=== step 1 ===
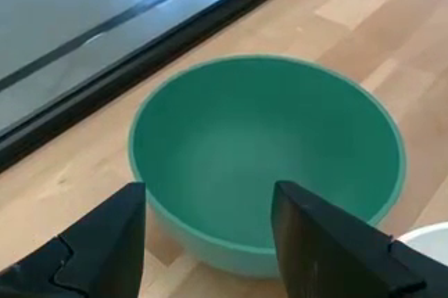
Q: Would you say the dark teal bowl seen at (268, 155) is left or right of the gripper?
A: To grasp the dark teal bowl seen at (268, 155), the jaws have to slide right.
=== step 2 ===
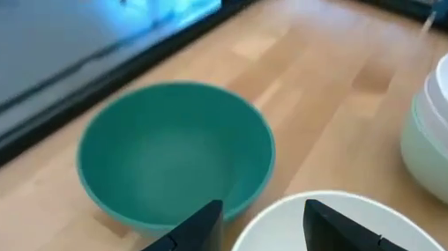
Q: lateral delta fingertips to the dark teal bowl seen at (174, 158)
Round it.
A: The lateral shift required before the jaws line up with the dark teal bowl seen at (174, 158) is 7 centimeters left.
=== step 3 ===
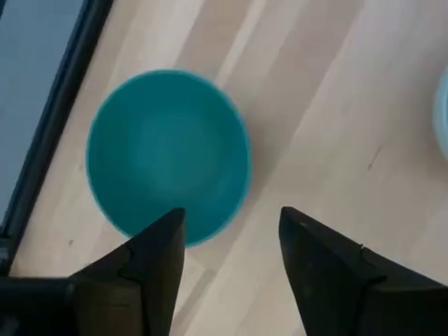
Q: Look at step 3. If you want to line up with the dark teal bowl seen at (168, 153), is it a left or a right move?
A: To center on the dark teal bowl seen at (168, 153), the arm must translate left.
